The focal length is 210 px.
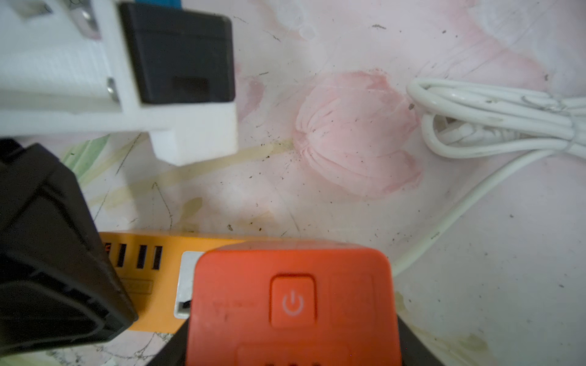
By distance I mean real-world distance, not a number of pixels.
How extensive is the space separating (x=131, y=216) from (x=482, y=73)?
1.032 feet

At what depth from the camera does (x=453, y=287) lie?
5.74 inches

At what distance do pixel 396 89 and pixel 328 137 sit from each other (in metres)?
0.074

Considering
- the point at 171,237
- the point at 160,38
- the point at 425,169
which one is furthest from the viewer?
the point at 425,169

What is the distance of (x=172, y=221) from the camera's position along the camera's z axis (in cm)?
15.9

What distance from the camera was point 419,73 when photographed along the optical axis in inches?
7.27

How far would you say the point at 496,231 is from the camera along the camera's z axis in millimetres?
153

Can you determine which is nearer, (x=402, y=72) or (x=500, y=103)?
(x=500, y=103)

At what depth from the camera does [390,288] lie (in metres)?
0.060

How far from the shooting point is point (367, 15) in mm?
201

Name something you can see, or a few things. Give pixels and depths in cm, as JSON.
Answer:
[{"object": "red plug", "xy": [291, 303], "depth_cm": 5.6}]

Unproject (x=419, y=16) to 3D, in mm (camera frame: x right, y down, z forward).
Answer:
(126, -148, 198)

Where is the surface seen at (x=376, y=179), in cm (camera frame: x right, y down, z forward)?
(7.0, 0.0, 16.4)

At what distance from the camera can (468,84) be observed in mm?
157

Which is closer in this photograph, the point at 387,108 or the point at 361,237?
the point at 361,237

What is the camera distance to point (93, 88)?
60 mm

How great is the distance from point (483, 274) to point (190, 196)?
225 mm

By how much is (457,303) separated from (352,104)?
0.160 meters
